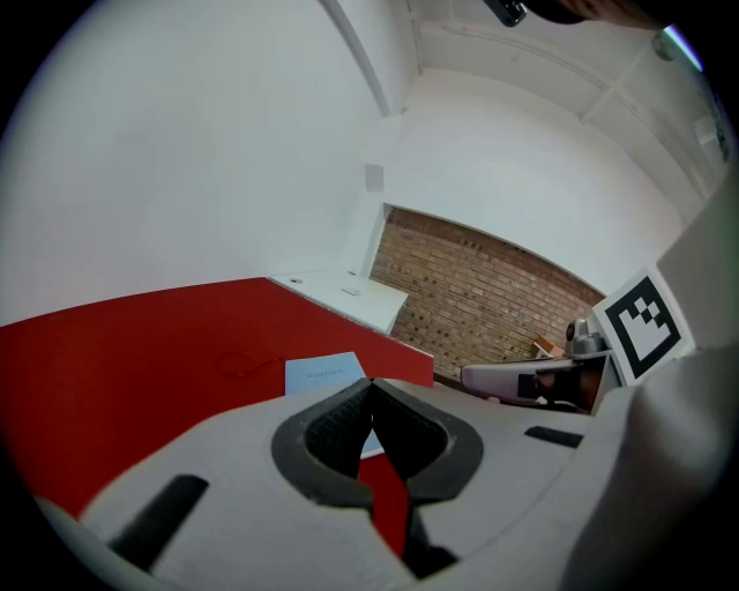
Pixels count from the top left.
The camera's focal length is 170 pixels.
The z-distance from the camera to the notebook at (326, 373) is 321 millimeters.
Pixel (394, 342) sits 569 millimeters from the camera.
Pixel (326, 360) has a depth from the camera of 355 millimeters.
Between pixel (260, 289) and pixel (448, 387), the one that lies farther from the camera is pixel (448, 387).
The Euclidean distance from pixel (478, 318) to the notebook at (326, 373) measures 1529 millimeters.
